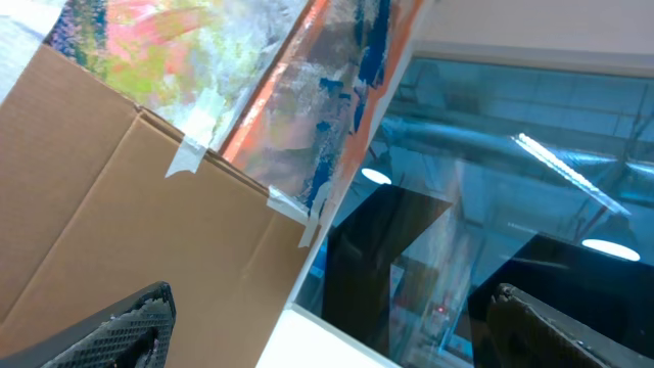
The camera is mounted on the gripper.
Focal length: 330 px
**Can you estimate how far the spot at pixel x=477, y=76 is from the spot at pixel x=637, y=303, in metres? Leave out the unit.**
0.695

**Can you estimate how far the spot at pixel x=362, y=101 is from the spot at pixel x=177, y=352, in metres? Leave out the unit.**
0.758

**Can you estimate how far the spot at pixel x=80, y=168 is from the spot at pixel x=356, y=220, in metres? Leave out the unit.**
0.704

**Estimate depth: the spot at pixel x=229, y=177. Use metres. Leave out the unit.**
0.633

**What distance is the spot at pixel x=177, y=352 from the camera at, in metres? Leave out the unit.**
0.646

